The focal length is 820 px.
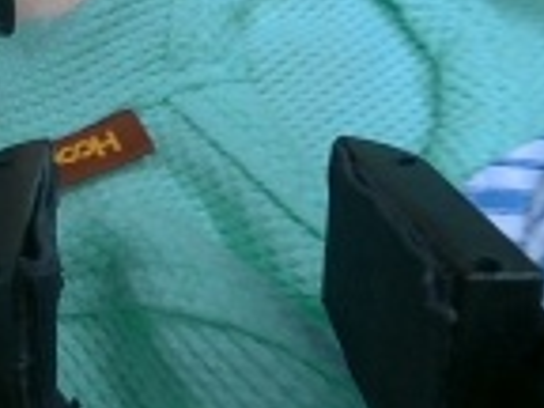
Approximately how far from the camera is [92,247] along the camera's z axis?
0.119m

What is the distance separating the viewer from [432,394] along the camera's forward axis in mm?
76

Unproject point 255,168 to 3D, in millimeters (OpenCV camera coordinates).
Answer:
(-3, -6, 134)

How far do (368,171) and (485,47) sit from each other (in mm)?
73

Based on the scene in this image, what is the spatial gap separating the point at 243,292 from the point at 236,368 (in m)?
0.010

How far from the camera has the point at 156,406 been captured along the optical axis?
4.58 inches

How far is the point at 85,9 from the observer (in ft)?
0.466

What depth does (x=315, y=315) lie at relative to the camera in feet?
0.367

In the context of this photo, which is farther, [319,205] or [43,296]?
[319,205]

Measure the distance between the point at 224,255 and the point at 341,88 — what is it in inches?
1.69

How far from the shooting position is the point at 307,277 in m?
0.120

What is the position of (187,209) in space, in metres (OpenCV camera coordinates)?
(-0.014, 0.001, 0.131)

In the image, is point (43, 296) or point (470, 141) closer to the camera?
point (43, 296)

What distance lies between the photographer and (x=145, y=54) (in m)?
0.141

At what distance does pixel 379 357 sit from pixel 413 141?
69 mm

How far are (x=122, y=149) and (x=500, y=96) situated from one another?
66mm

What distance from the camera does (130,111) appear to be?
0.136 meters

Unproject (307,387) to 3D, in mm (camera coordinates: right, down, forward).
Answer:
(4, 22, 102)

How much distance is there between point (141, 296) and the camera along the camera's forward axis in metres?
0.117

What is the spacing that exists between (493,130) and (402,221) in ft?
0.229
